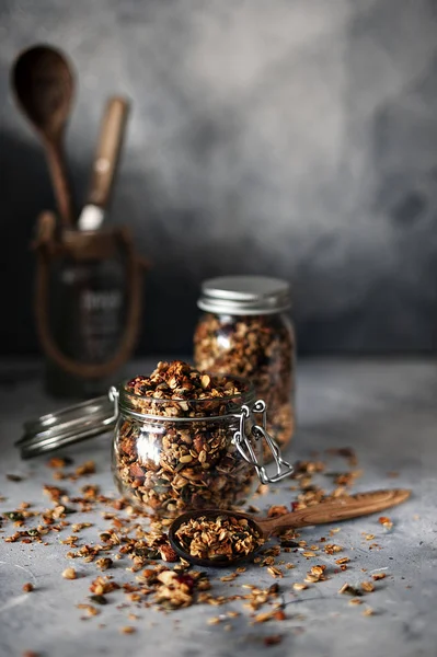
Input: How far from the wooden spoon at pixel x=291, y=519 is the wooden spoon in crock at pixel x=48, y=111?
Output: Somewhere around 0.47 m.
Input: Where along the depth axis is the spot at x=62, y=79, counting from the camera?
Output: It's roughly 1.20 m from the lens.
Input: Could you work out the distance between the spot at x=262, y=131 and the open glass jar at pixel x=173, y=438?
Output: Somewhere around 0.46 m.
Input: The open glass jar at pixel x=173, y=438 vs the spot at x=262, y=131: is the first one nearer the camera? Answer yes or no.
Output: Yes.
